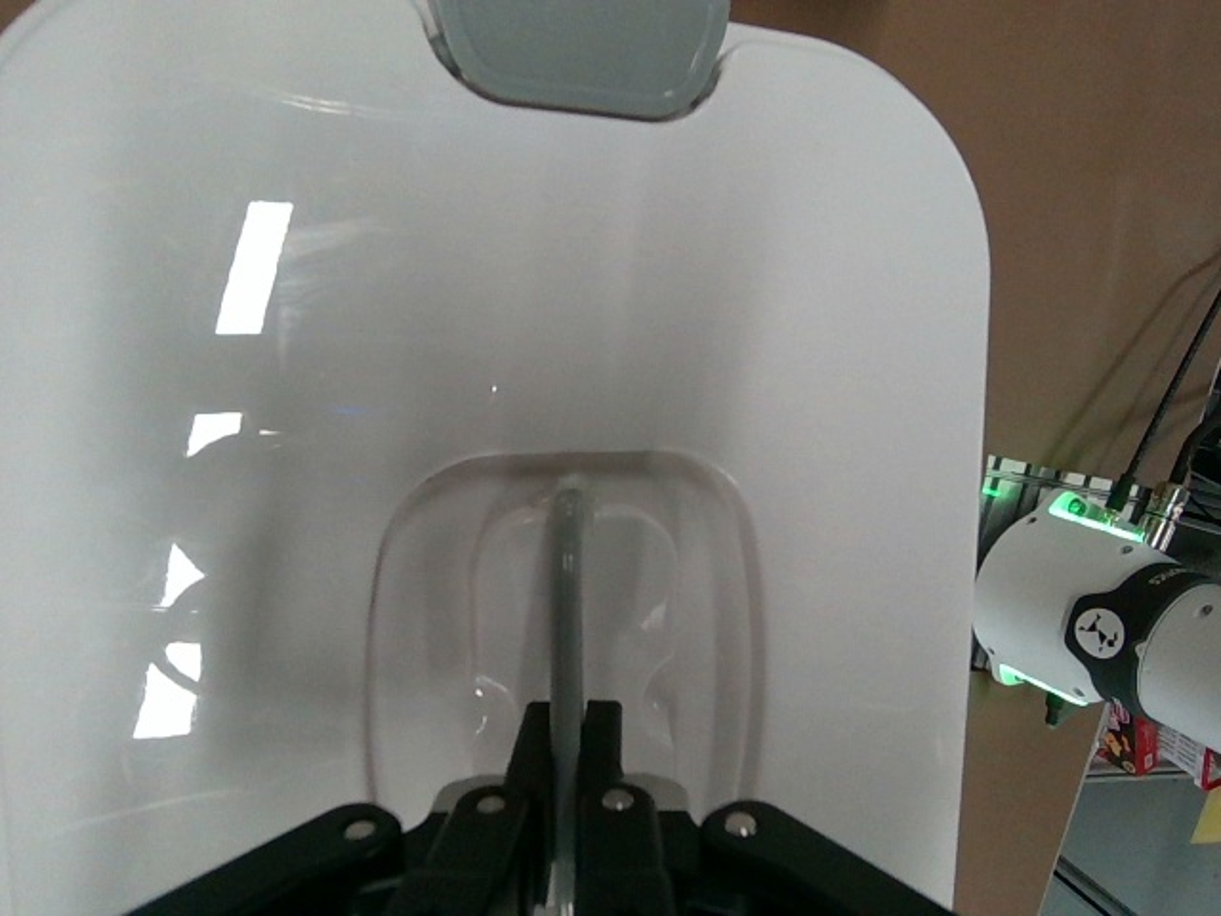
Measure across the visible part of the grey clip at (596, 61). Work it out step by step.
Real size ≈ 7.2 cm
Opposite edges: (441, 61), (718, 61)
Apparent size = 718 - 441 = 277 px
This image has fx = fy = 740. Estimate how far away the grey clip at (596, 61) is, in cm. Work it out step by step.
Depth = focal length · real size / apparent size = 740 · 7.2 / 277 = 19.2 cm
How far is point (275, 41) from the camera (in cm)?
17.5
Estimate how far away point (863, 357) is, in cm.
22.7
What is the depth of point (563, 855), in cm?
13.1
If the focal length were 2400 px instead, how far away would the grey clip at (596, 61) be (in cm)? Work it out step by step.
Depth = focal length · real size / apparent size = 2400 · 7.2 / 277 = 62.4 cm
